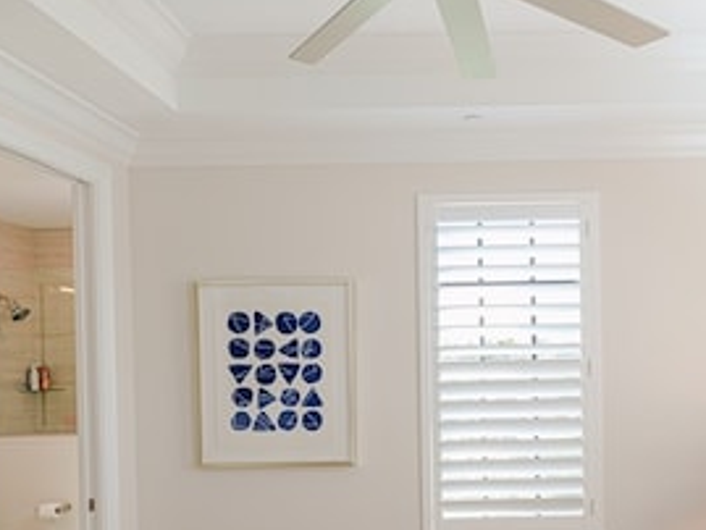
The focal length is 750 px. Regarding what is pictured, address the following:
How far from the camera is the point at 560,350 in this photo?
3.36 meters

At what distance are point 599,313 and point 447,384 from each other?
79 cm

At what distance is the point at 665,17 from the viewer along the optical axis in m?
2.86

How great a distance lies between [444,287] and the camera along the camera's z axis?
349cm

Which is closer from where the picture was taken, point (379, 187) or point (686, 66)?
point (686, 66)

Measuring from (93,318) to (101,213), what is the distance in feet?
1.50

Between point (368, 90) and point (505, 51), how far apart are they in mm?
588

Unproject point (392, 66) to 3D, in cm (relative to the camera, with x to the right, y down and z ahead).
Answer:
(19, -81, 322)

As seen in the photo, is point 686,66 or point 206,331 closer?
point 686,66

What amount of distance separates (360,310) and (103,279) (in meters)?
1.12

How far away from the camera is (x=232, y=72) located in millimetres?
3345

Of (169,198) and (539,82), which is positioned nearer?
(539,82)

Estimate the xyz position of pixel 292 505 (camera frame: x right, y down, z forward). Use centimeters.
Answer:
(-27, 114, 352)

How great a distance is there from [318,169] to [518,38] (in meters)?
1.10

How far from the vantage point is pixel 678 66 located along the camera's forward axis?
9.94 ft

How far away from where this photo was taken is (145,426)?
3670 mm

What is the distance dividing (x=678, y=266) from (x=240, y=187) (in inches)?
82.5

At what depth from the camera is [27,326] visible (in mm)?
5725

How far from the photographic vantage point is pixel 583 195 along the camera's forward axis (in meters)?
3.41

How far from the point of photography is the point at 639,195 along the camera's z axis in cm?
338

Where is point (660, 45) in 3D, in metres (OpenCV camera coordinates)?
(1.27, -0.90, 3.01)
